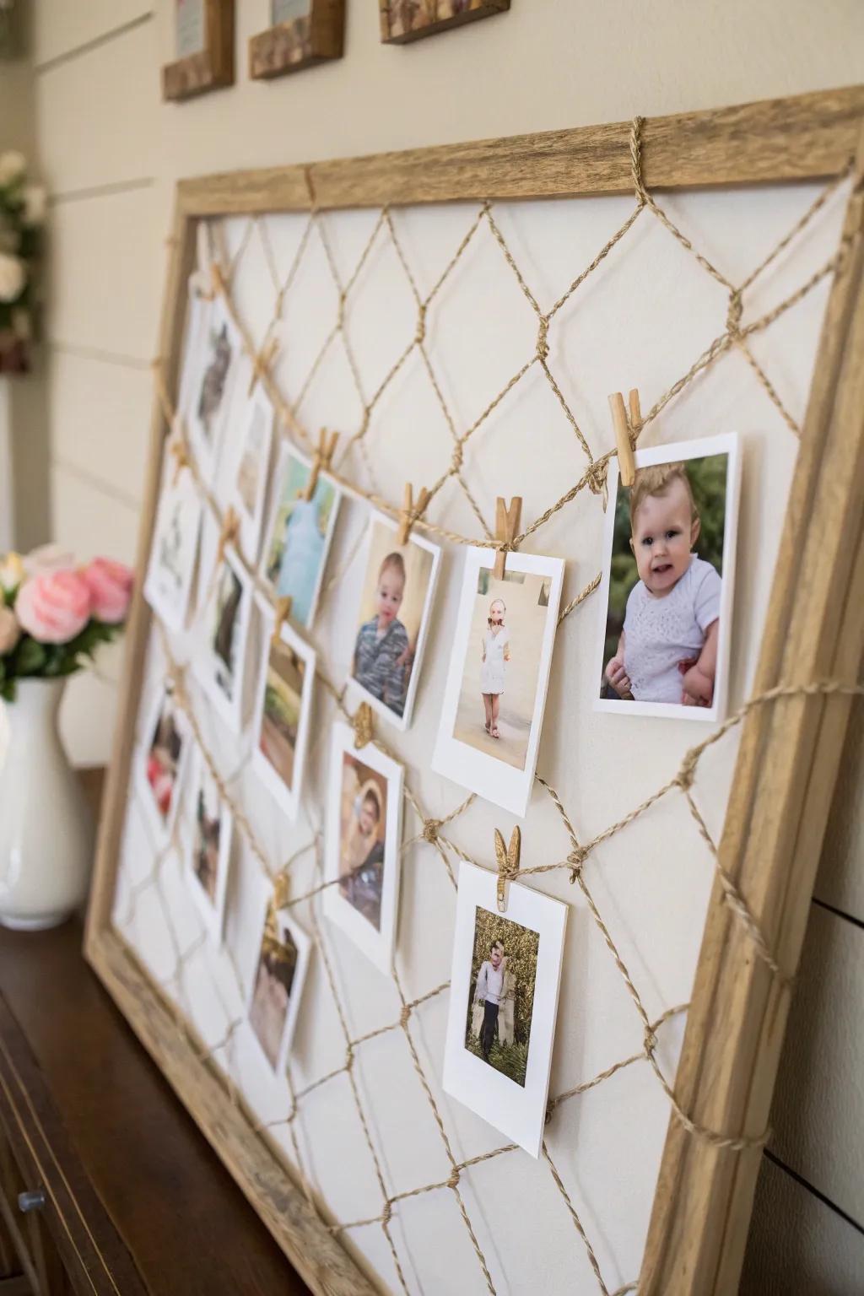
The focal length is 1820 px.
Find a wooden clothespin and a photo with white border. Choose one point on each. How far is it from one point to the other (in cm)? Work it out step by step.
Wooden clothespin: pixel (626, 433), depth ≈ 68.8 cm
Photo with white border: pixel (493, 985), depth ≈ 75.6 cm
Offset across the image ≈ 22.6 cm
Depth offset = 75.6 - 68.8 = 6.8 cm
Distance = sqrt(offset across the image^2 + depth offset^2) = sqrt(22.6^2 + 6.8^2) = 23.6 cm
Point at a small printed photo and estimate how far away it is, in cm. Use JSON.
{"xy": [670, 582], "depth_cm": 67.3}
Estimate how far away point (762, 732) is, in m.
0.633
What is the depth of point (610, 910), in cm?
70.9
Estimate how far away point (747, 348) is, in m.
0.650
